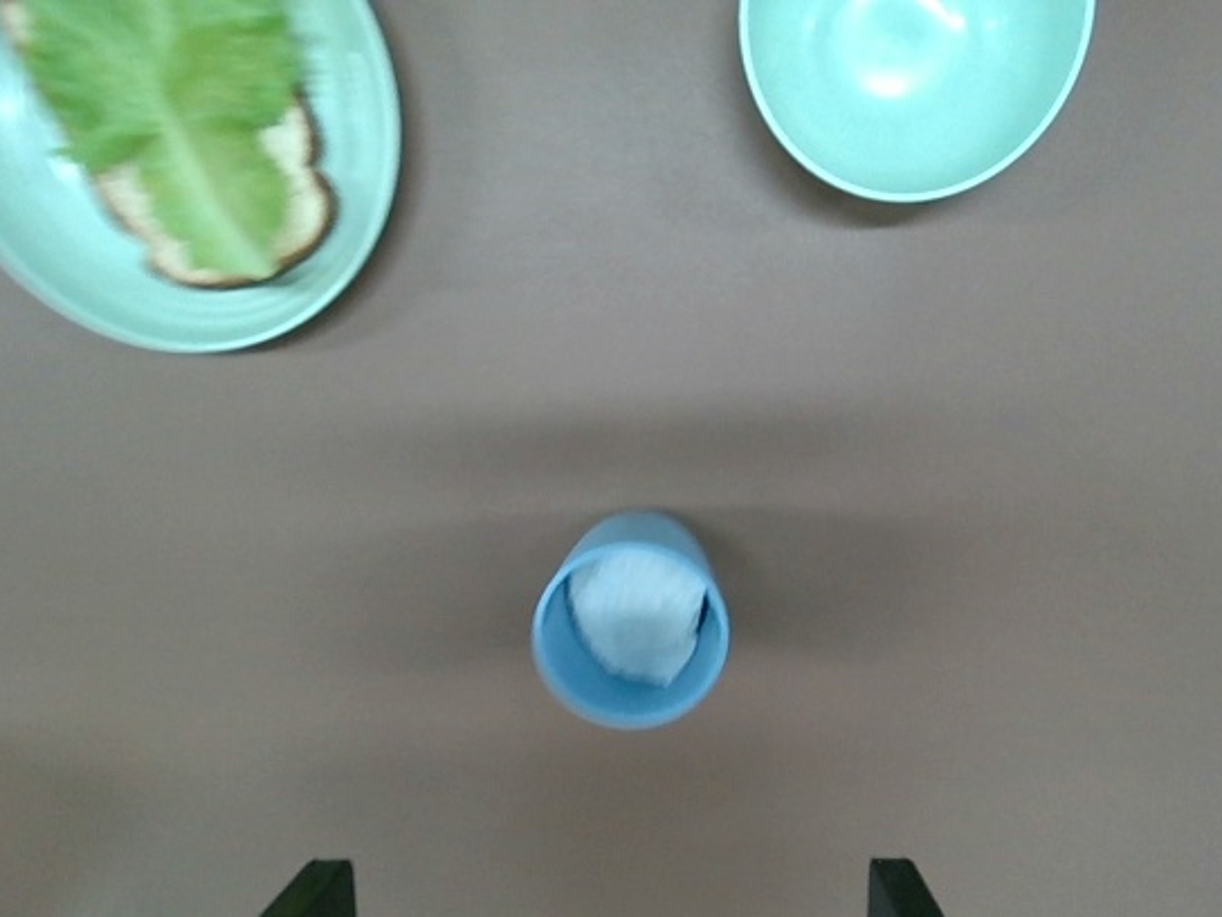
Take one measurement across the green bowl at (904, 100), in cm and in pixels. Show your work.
Real size ~ 12.1 cm
Edge pixels: (755, 101), (1063, 101)
Apparent size = 1063 - 755 = 308 px
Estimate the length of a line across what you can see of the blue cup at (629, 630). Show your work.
Real size ~ 8.7 cm
Edge pixels: (561, 700), (703, 557)
Apparent size = sqrt((703 - 561)**2 + (700 - 557)**2) = 202 px
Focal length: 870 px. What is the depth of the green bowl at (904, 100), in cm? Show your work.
Depth = focal length * real size / apparent size = 870 * 12.1 / 308 = 34.2 cm
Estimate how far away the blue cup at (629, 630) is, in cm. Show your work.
Depth = focal length * real size / apparent size = 870 * 8.7 / 202 = 37.5 cm
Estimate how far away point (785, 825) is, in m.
0.500
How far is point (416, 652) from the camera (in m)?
0.467
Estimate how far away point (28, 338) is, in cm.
41.8
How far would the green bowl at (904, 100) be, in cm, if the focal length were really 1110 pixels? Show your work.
Depth = focal length * real size / apparent size = 1110 * 12.1 / 308 = 43.6 cm
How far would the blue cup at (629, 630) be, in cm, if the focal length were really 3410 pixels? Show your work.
Depth = focal length * real size / apparent size = 3410 * 8.7 / 202 = 146.9 cm
